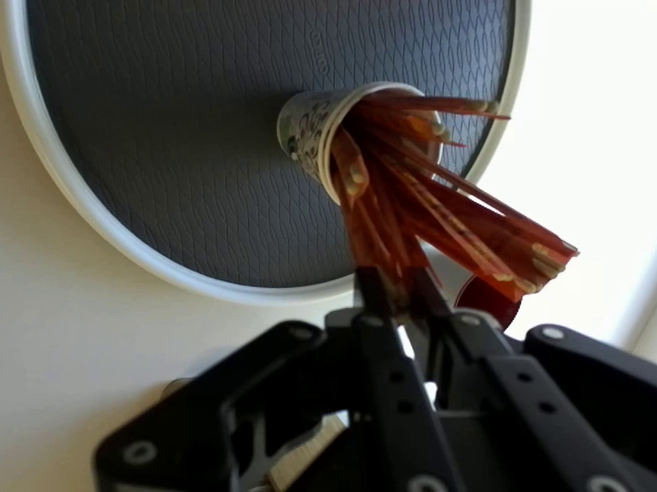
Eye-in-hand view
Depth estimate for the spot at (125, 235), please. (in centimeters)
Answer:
Relative to the camera, the spot at (125, 235) sits at a depth of 39 cm.
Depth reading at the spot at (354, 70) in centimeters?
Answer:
The camera is separated from the spot at (354, 70) by 44 cm.
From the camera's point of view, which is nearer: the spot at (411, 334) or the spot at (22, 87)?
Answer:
Of the spot at (411, 334) and the spot at (22, 87), the shallower in depth is the spot at (411, 334).
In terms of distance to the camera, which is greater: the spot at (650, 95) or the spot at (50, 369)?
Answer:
When the spot at (650, 95) and the spot at (50, 369) are compared by camera distance, the farther is the spot at (650, 95).
